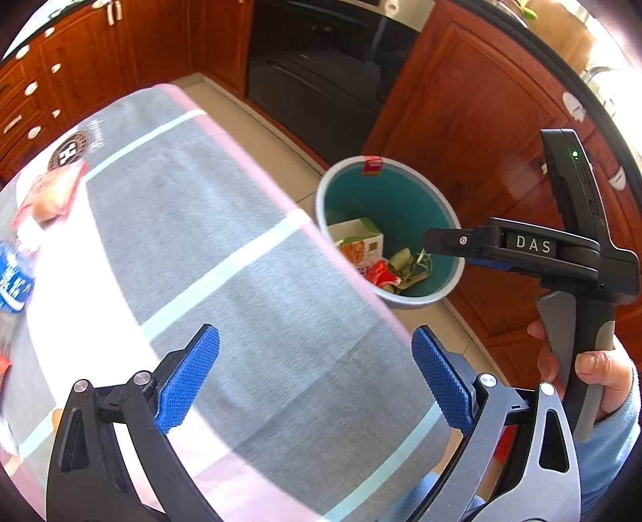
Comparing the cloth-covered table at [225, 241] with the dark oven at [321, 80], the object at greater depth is the dark oven.
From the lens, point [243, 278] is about 18.4 centimeters away.
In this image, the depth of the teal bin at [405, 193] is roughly 38.9 centimeters.
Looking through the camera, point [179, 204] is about 19.6 centimeters away.
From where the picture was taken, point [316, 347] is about 17.4 centimeters away.
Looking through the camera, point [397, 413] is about 16.2 centimeters away.
